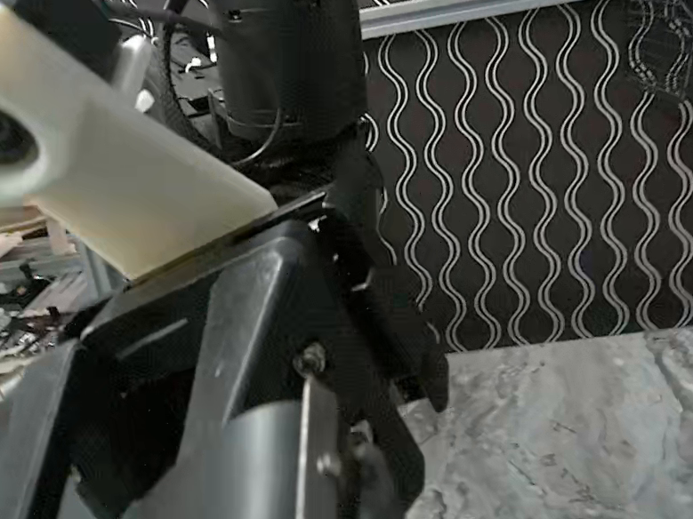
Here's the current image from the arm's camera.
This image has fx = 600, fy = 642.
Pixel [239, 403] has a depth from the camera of 11.4 cm.
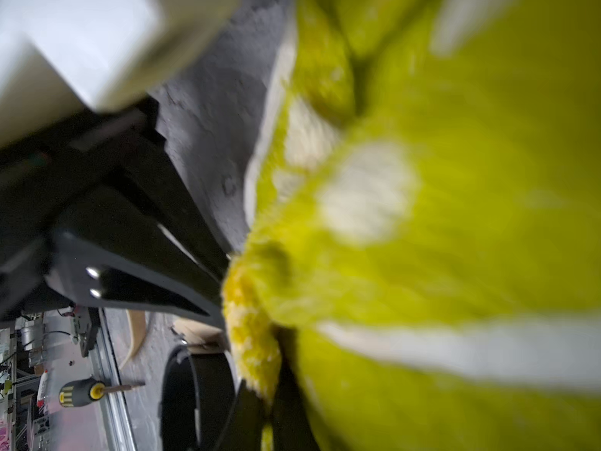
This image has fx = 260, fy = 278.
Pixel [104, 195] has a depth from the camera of 8.1 cm.
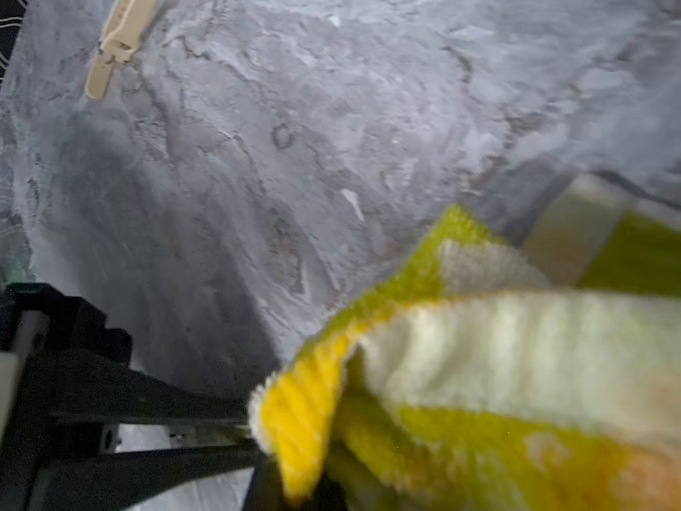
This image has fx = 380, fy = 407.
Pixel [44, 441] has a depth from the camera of 11.9 cm.
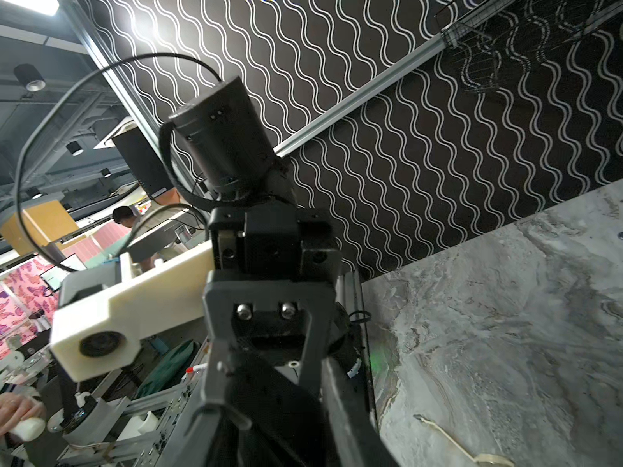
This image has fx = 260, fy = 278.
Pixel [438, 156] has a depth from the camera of 65.2 cm.
